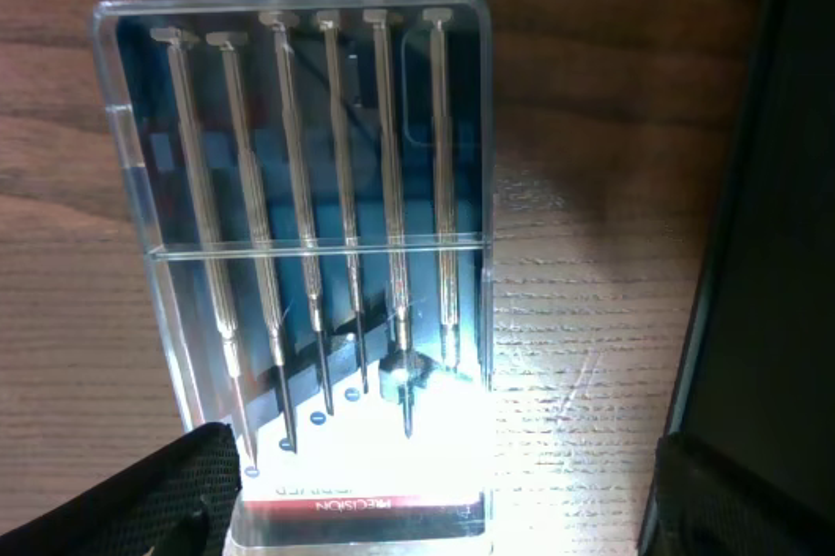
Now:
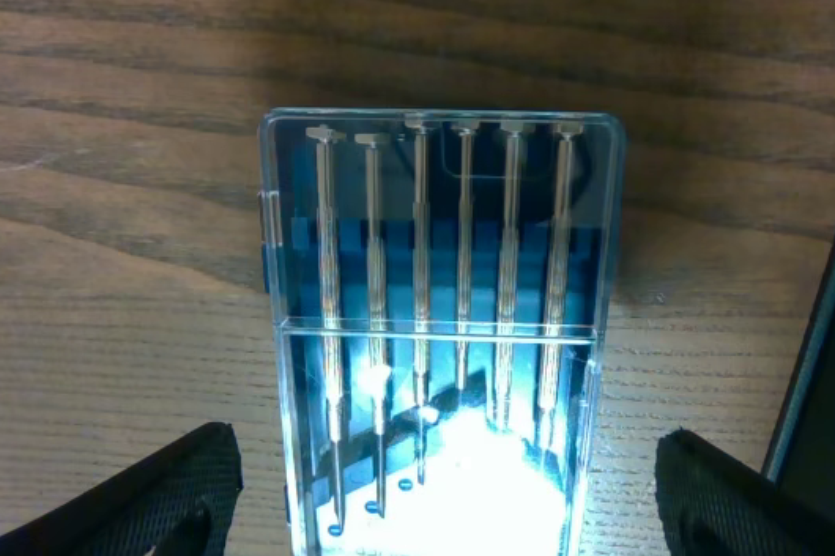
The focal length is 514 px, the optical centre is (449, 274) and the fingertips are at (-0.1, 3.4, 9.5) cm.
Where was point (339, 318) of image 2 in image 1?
[220, 242]
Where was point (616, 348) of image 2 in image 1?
[519, 260]
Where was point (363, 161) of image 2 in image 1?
[221, 66]
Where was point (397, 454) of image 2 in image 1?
[301, 385]
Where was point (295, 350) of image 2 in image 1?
[178, 282]
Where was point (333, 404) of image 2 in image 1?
[226, 337]
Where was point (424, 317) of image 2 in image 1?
[310, 235]
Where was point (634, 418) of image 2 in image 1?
[545, 332]
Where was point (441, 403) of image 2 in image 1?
[341, 328]
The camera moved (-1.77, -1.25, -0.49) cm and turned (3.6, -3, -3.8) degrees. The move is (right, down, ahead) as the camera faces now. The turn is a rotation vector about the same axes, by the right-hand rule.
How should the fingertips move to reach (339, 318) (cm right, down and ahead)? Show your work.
Same point in image 1: (220, 242)
Lens distortion: small
Corrected for the turn = (220, 242) rotated by (-3.6, 3, 3.8) degrees = (254, 261)
Disparity in x = 254 − 339 = -85 px
Pixels from centre = 254 − 449 = -195 px
Depth = (focal length × move right − pixels from centre × move ahead) / disparity = (514 × (-1.77) − (-195) × (-0.49)) / (-85) = (-909.78 − 95.55) / (-85) = -1005.33 / (-85) = 11.8 cm
Right of the camera = (x − centre x) × depth / focal length = (339 − 449) × 11.8 / 514 = -2.5 cm
Down from the camera = (y − centre y) × depth / focal length = (318 − 274) × 11.8 / 514 = 1.0 cm
Offset = (right, down, depth) − fingertips = (-2.5, 1.0, 11.8) − (-0.1, 3.4, 9.5) = (-2.4, -2.4, 2.3) cm
Between the fingers? no
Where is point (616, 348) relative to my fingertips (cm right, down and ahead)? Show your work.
Same point in image 1: (519, 260)
Lens distortion: small
Corrected for the turn = (519, 260) rotated by (-3.6, 3, 3.8) degrees = (546, 298)
Disparity in x = 546 − 616 = -70 px
Pixels from centre = 546 − 449 = 97 px
Depth = (focal length × move right − pixels from centre × move ahead) / disparity = (514 × (-1.77) − 97 × (-0.49)) / (-70) = (-909.78 − (-47.53)) / (-70) = -862.25 / (-70) = 12.3 cm
Right of the camera = (x − centre x) × depth / focal length = (616 − 449) × 12.3 / 514 = 4.0 cm
Down from the camera = (y − centre y) × depth / focal length = (348 − 274) × 12.3 / 514 = 1.8 cm
Offset = (right, down, depth) − fingertips = (4.0, 1.8, 12.3) − (-0.1, 3.4, 9.5) = (4.1, -1.6, 2.8) cm
Between the fingers? no
